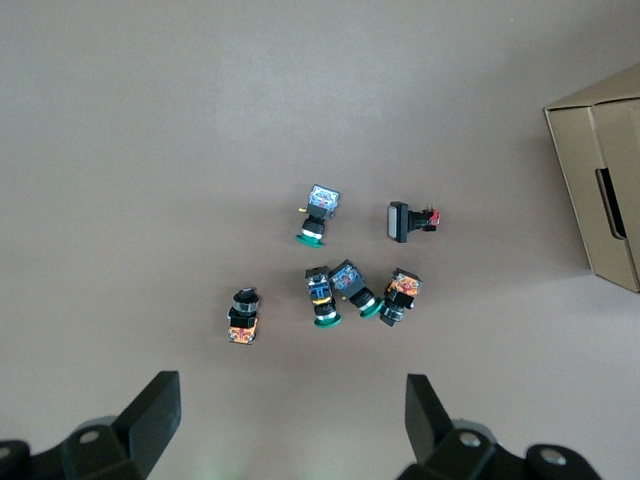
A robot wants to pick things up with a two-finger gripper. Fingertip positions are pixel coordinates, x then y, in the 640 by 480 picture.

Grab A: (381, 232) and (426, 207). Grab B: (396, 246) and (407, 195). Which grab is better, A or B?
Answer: B

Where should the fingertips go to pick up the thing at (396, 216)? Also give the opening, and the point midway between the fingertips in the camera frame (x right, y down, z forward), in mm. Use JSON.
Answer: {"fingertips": [[402, 194], [405, 244]], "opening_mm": 69, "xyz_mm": [109, -29, 520]}

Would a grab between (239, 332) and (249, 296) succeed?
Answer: No

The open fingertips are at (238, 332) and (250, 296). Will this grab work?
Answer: No

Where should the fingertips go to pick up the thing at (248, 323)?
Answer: [[223, 311], [264, 315]]

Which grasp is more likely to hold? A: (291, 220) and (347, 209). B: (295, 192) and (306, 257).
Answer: A

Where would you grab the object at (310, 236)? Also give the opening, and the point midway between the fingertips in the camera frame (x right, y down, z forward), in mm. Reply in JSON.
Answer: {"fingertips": [[298, 209], [337, 221]], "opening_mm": 54, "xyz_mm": [-6, -35, 520]}

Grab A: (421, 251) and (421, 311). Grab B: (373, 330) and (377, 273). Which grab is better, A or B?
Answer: B

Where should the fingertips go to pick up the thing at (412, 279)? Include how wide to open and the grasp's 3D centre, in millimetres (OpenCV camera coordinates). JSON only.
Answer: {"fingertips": [[339, 258], [343, 318]], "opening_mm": 90, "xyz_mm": [27, 67, 542]}

